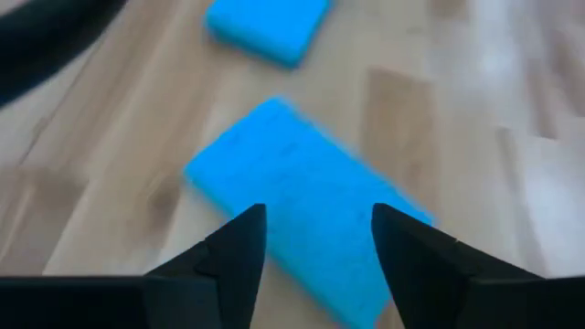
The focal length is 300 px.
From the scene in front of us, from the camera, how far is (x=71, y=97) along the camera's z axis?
6.39 inches

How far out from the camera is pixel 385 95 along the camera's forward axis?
0.195m

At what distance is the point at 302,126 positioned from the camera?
0.157 m

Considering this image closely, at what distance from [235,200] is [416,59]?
0.555 ft

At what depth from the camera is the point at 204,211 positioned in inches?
5.69

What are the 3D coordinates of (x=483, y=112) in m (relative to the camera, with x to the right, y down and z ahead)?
(0.128, -0.037, 0.200)

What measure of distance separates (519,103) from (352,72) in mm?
123

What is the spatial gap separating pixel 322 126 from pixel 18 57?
0.177 meters

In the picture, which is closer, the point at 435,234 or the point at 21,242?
the point at 435,234

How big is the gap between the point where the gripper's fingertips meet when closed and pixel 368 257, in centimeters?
3.6

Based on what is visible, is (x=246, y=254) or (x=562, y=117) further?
(x=562, y=117)

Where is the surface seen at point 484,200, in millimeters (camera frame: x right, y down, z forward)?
(109, 19, 168)

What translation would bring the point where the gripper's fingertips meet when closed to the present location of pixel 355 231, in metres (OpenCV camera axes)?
(0.017, 0.010, 0.024)

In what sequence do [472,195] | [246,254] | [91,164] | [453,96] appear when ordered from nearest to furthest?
[246,254], [91,164], [472,195], [453,96]

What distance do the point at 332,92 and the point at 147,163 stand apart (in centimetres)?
11.6

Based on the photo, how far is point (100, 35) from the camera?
184 millimetres

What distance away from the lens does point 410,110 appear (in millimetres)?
192

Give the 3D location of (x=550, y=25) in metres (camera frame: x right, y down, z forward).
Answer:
(0.227, -0.126, 0.260)

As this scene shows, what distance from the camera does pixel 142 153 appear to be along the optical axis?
0.153 m

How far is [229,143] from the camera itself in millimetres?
148

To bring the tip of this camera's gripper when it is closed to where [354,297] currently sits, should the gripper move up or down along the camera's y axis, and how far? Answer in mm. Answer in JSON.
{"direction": "down", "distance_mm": 35}

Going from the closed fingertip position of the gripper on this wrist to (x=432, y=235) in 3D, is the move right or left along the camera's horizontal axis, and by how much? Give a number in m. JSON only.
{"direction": "right", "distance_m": 0.027}

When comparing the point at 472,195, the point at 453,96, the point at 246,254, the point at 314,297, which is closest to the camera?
the point at 246,254

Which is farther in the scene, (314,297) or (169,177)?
(169,177)

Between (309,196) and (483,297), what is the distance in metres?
0.091

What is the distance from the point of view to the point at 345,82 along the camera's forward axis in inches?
7.68

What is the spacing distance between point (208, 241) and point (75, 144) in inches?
4.88
